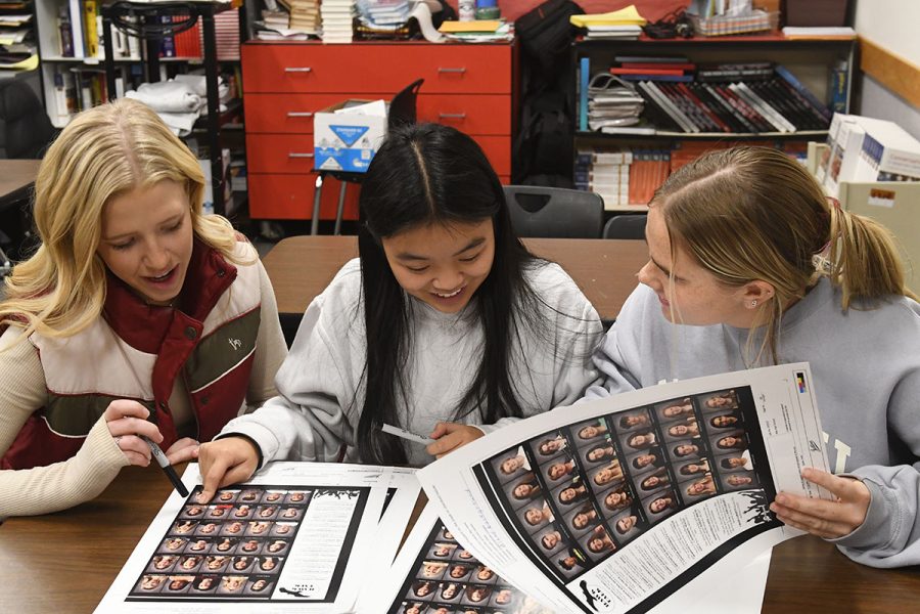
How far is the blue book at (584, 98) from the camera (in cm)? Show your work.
Edge pixels: (584, 57), (582, 131)
Physical size ≈ 33.7 cm
Size in pixels = sqrt((584 - 582)^2 + (131 - 57)^2) = 74 px
Focal length ≈ 970 px
Depth = focal length * physical size / size in pixels = 970 * 33.7 / 74 = 441.7 cm
